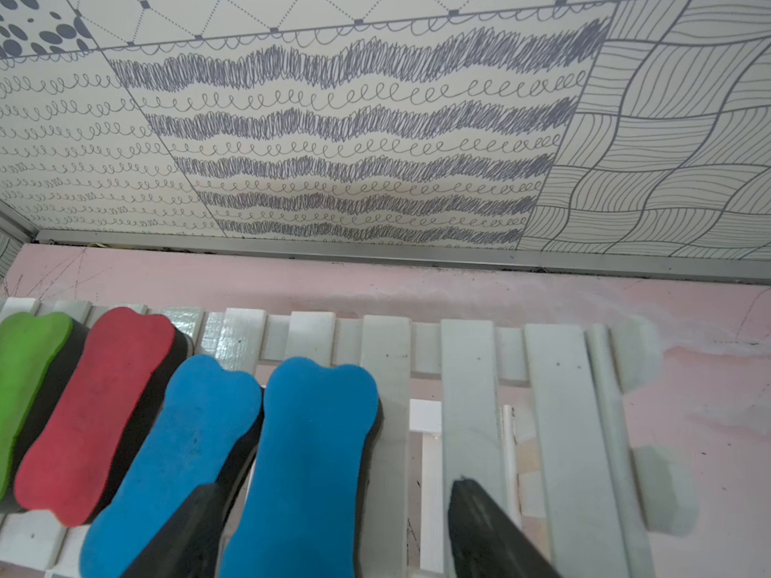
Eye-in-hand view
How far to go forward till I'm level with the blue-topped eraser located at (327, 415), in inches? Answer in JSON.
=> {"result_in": 1.0}
